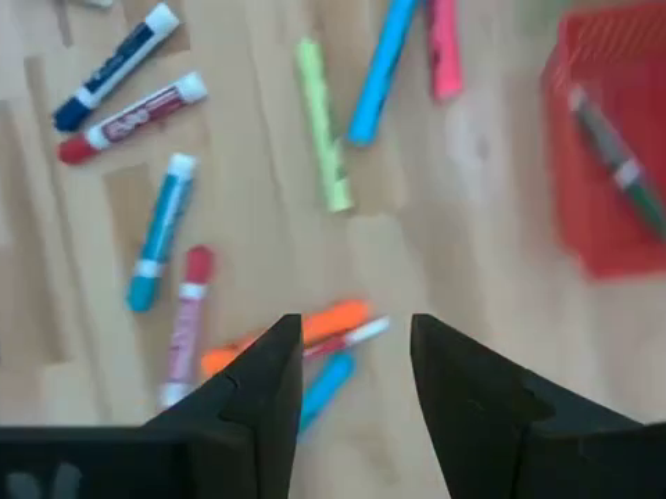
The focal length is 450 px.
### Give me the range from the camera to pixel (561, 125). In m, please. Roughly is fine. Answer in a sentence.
Pixel (561, 125) has a depth from the camera of 0.29m.

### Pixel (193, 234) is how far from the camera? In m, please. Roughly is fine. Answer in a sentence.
Looking through the camera, pixel (193, 234) is about 0.33m away.

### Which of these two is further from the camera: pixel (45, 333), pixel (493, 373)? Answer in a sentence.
Of pixel (45, 333) and pixel (493, 373), the more distant from the viewpoint is pixel (45, 333).

